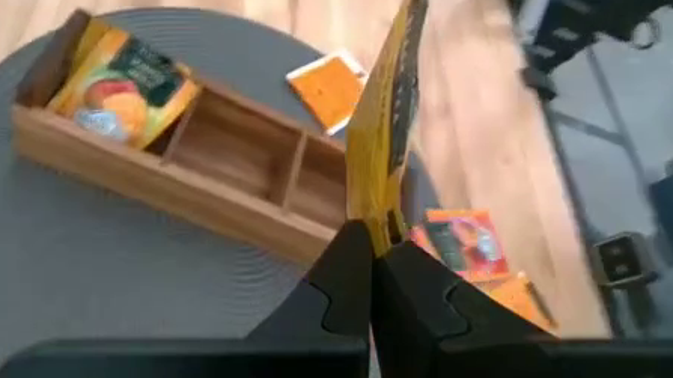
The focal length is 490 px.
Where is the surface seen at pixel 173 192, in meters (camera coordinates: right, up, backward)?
(-0.099, -0.002, -0.294)

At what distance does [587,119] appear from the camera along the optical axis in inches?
92.18

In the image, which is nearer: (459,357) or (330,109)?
(459,357)

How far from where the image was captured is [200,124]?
34.0 centimetres

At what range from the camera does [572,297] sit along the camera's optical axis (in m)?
0.48

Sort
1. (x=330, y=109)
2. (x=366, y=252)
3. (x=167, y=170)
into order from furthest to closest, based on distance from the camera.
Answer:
(x=330, y=109) > (x=167, y=170) > (x=366, y=252)

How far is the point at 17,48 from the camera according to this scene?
12.36 inches

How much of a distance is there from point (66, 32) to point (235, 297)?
0.19 metres

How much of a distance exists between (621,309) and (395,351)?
1.649 feet

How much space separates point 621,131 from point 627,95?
36.6cm

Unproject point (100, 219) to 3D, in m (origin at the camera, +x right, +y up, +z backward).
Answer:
(-0.144, -0.018, -0.294)

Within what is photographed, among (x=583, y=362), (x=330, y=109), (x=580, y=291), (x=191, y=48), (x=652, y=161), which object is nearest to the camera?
(x=583, y=362)

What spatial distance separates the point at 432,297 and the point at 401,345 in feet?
0.04

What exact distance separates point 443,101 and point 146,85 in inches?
12.52

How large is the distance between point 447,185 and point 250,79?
20.5 cm

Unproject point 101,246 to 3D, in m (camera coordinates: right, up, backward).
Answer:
(-0.140, -0.034, -0.288)

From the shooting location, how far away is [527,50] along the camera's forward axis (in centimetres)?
64.5

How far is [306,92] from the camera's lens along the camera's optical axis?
0.41m

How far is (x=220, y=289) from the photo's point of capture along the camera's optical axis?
0.31 m

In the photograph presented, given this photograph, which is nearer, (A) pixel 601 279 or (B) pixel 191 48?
(B) pixel 191 48

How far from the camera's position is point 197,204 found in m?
0.30

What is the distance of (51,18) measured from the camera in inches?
13.21

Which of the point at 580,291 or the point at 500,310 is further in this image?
the point at 580,291
